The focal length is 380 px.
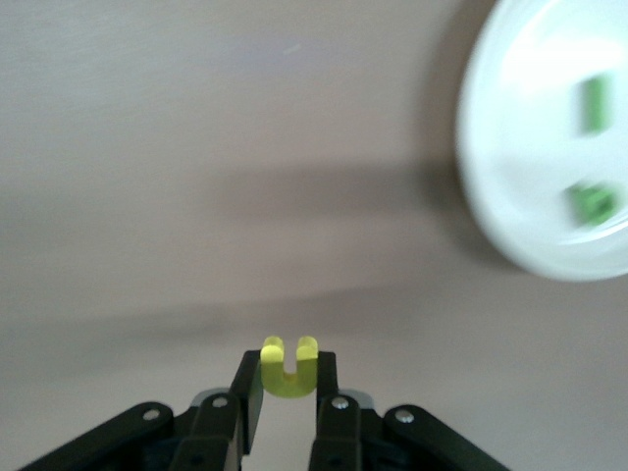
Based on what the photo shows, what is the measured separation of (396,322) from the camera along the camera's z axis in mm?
252

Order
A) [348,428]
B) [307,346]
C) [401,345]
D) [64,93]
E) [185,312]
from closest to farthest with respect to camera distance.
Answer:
1. [348,428]
2. [307,346]
3. [64,93]
4. [185,312]
5. [401,345]

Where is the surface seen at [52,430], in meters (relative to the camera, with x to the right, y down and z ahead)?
(-0.169, 0.124, 0.241)

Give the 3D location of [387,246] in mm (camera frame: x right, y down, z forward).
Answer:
(44, 6, 235)

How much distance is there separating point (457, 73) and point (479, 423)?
25.1 cm

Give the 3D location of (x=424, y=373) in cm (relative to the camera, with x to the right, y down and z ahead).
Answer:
(7.6, 9.6, 26.7)

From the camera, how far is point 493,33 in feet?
0.614

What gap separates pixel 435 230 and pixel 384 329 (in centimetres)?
7.3

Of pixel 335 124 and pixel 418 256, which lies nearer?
pixel 335 124

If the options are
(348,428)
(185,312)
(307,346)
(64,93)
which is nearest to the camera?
(348,428)

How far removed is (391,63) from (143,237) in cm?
16.7

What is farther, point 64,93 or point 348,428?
point 64,93

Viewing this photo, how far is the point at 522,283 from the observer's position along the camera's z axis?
0.256 metres

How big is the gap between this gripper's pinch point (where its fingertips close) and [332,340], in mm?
88

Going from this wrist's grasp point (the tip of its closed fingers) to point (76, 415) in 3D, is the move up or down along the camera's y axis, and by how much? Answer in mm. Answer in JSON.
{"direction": "down", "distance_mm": 54}

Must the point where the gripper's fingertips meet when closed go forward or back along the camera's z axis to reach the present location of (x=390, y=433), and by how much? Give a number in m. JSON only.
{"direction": "back", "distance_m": 0.058}

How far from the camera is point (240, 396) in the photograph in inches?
4.90

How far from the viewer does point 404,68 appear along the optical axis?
0.205 m

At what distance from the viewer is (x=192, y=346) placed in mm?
237

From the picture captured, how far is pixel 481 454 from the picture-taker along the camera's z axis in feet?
0.308

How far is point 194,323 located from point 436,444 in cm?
17.2

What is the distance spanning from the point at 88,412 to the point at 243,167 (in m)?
0.187

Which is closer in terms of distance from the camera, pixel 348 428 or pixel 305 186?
pixel 348 428

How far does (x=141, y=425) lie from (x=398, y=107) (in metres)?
0.189

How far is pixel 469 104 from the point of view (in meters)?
0.194

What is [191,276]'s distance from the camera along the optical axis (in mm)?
224

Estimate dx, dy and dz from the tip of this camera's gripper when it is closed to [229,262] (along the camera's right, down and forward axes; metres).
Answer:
(-0.041, -0.045, 0.060)
